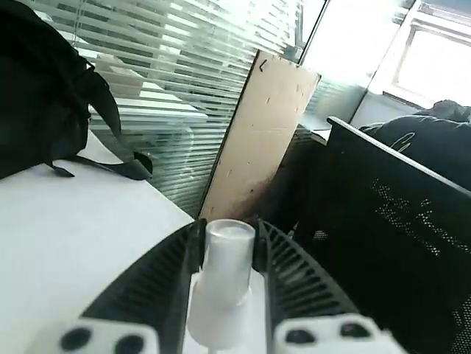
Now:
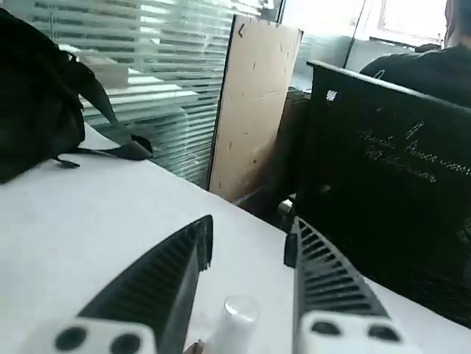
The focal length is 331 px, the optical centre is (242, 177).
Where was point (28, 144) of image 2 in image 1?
[26, 147]
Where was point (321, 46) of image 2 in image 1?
[335, 91]
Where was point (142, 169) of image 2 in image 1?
[139, 188]
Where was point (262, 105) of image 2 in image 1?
[268, 138]
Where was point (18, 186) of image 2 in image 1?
[6, 188]
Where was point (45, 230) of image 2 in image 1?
[25, 244]
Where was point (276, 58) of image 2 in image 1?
[290, 96]
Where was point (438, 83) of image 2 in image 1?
[449, 157]
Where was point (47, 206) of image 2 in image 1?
[32, 217]
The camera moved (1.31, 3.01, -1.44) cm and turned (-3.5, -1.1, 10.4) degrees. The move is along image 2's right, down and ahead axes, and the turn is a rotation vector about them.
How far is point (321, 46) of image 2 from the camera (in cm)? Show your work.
Match in image 1: (335, 91)
Lens distortion: small
Without the rotation = (335, 91) rotated by (3.5, 1.1, -10.4) degrees = (324, 52)
Disparity in y = 52 - 46 = 6 px, too small to triangulate
Estimated depth ≈ 151.6 cm
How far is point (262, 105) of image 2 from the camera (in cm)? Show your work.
Match in image 1: (268, 138)
Lens distortion: small
Without the rotation = (268, 138) rotated by (3.5, 1.1, -10.4) degrees = (265, 113)
Disparity in y = 113 - 105 = 8 px, too small to triangulate
Estimated depth ≈ 119.1 cm
